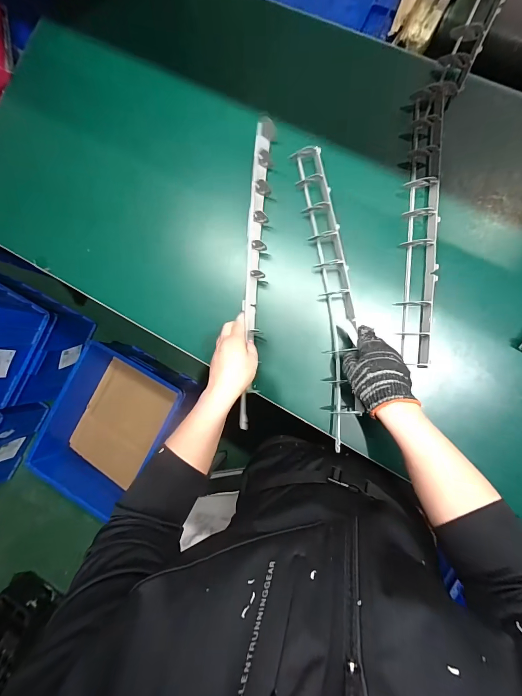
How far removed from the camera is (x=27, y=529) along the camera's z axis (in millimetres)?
1622

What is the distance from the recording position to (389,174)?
0.509 metres

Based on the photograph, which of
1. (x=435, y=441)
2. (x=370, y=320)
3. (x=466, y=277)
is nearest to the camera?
(x=435, y=441)

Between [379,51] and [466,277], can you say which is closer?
[466,277]

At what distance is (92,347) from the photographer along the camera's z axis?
48.07 inches

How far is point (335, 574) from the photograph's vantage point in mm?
228

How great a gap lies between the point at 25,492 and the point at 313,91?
1993mm

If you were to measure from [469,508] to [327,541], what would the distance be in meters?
0.170

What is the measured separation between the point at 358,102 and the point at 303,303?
0.433 meters

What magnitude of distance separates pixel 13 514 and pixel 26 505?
0.061 metres

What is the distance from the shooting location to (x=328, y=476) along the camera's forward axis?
1.402 ft

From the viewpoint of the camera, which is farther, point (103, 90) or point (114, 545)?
point (103, 90)

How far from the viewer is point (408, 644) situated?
18.9 cm

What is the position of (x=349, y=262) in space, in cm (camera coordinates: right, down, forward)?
(16.4, -15.7, 59.1)

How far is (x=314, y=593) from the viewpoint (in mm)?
217

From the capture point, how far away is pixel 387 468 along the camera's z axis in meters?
0.488

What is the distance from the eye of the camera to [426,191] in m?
0.496

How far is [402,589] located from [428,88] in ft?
2.113

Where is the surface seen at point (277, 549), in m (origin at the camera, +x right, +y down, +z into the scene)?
(0.013, 0.156, 0.249)

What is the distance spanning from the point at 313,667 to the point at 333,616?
3.0cm

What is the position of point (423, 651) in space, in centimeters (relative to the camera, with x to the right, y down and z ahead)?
(9.5, 17.7, 18.7)

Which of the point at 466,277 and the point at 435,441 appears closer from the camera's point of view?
the point at 435,441

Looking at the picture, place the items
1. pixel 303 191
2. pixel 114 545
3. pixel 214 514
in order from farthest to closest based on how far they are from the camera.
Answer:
pixel 214 514
pixel 303 191
pixel 114 545
